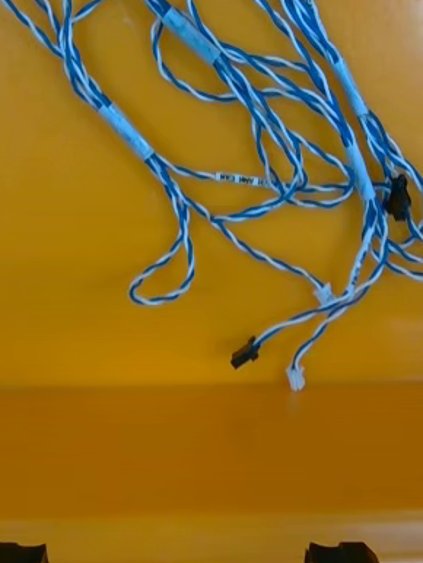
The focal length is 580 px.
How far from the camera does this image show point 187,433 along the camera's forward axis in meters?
0.188

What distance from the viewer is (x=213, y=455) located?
178 mm

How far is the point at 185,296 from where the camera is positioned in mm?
201

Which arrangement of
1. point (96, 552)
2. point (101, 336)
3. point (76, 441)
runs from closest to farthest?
1. point (96, 552)
2. point (76, 441)
3. point (101, 336)

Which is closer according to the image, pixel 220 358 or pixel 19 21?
pixel 19 21

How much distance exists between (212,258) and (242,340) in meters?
0.033

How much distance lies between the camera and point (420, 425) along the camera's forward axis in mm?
197

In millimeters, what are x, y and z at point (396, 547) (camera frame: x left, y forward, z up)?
(-51, 162, -74)

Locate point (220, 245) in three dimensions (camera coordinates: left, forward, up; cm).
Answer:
(-0.3, 19.7, 1.2)

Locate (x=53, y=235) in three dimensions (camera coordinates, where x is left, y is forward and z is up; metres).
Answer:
(0.053, 0.190, 0.015)

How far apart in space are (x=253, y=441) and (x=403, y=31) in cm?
13.7

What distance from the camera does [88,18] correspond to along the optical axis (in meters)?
0.170

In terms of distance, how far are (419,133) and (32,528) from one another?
16.7cm

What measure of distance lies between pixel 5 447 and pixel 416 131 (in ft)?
0.545

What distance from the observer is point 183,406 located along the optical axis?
0.663 feet

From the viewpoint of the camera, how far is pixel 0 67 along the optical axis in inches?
6.78

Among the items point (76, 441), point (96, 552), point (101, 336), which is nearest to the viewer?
point (96, 552)

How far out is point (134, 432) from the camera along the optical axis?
7.39 inches

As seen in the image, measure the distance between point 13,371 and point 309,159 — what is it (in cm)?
12.7

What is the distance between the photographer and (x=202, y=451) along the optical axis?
0.592 feet

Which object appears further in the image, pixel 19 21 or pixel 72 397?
pixel 72 397

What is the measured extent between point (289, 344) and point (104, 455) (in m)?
0.077

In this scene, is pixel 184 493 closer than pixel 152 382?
Yes
